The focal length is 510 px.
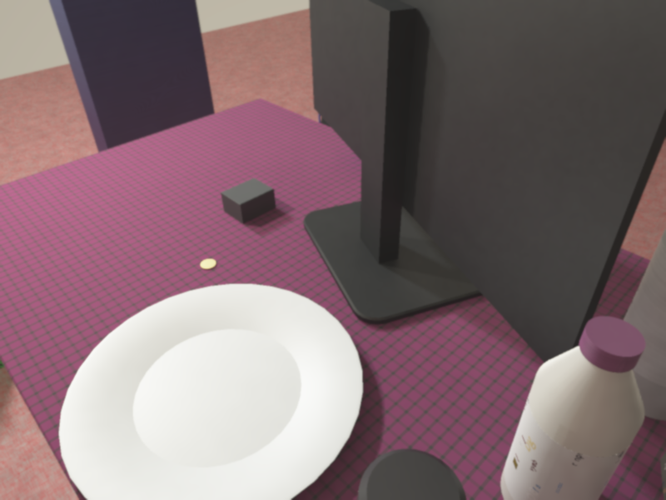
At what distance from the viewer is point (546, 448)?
1.024 ft

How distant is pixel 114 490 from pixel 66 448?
2.30 inches

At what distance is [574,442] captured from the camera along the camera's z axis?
0.294 meters

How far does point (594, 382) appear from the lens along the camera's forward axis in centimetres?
28.2

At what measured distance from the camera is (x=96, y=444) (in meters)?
0.407

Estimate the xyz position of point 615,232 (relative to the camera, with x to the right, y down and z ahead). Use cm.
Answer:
(16.0, -1.0, 28.7)

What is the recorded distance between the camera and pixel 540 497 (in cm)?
33.6

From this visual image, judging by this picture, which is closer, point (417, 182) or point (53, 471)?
point (417, 182)

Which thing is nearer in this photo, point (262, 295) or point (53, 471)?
point (262, 295)

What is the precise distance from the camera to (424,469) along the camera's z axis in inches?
10.11

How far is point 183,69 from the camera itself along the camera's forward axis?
2.177m

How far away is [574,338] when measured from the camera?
34.0cm

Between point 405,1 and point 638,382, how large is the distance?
38.1 cm

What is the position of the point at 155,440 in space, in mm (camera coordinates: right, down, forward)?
(-146, 156, 418)

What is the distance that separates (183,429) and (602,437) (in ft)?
1.028

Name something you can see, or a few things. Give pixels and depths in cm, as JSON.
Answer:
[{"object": "plate", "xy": [212, 399], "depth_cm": 44.9}, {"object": "monitor", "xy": [488, 152], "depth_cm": 38.3}, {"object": "bottle", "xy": [578, 417], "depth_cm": 28.8}, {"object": "block", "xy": [248, 200], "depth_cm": 66.3}]

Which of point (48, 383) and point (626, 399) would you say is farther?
point (48, 383)
